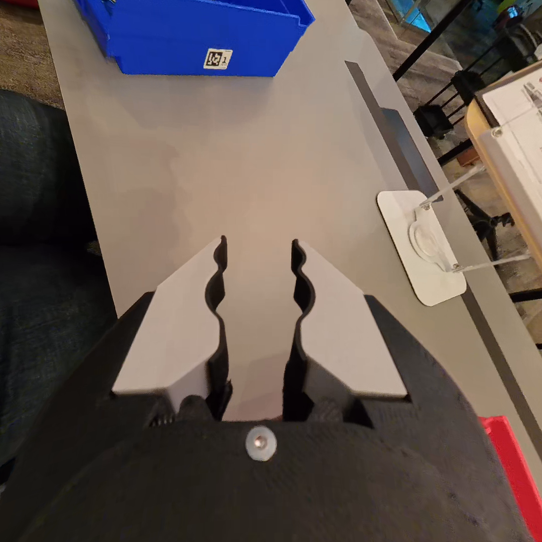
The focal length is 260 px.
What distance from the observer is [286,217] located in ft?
1.24

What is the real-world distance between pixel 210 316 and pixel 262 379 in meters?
0.23

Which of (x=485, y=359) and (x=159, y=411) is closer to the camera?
(x=159, y=411)

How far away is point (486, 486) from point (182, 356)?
0.07 m

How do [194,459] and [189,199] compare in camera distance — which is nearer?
[194,459]

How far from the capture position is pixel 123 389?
6.1cm

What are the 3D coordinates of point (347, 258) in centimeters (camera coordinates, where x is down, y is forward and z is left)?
(-2.0, 41.1, -11.8)

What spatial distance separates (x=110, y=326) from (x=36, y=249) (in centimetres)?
12.2

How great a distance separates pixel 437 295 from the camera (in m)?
0.48

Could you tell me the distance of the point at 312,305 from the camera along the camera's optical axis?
3.50 inches

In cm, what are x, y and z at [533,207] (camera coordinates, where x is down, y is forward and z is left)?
(-8.1, 34.0, -32.9)

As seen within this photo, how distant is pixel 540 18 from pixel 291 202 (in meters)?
6.04

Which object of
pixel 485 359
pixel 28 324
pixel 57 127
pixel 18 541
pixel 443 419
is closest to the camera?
pixel 18 541

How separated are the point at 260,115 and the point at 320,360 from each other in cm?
44.7

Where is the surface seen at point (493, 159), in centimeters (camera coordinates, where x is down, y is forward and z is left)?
(-15.4, 36.4, -30.2)

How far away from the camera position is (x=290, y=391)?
0.29 metres

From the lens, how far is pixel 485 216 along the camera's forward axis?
1.87m

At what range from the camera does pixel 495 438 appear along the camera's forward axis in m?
0.30

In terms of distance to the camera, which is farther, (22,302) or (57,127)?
(57,127)

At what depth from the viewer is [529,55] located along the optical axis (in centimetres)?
167.9

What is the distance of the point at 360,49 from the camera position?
663 mm

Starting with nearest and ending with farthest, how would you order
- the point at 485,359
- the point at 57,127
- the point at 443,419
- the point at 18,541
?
the point at 18,541 → the point at 443,419 → the point at 57,127 → the point at 485,359

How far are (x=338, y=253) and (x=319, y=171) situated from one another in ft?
0.49
